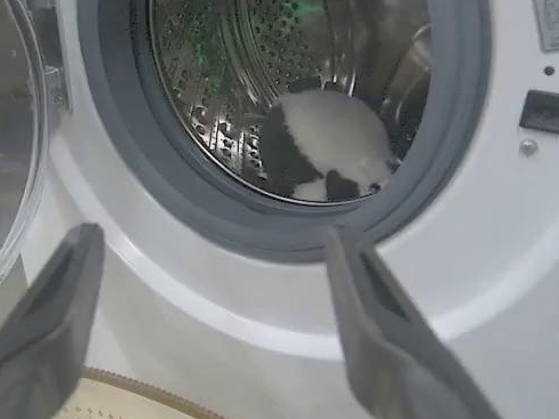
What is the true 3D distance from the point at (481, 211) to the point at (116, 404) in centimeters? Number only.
41.0
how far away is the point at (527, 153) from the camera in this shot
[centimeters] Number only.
34.1
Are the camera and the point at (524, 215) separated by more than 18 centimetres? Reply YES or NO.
YES
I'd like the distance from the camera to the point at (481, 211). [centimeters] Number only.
36.9
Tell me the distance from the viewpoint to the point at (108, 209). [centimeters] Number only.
55.7
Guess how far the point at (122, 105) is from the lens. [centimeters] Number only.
50.2
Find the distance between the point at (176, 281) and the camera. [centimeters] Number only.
54.5
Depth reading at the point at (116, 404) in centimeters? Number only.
56.7
